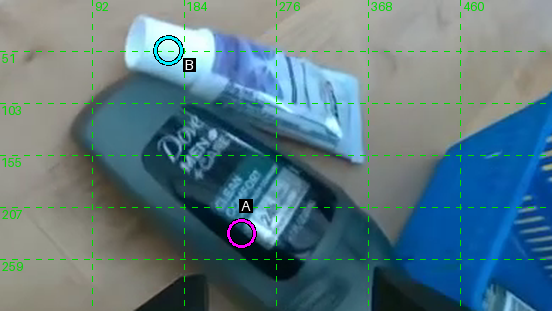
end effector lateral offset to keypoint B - 3.2 centimeters to the left.
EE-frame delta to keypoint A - 1.1 centimeters to the left; 0.7 centimeters up; 1.2 centimeters forward.
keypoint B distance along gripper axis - 4.0 centimeters.
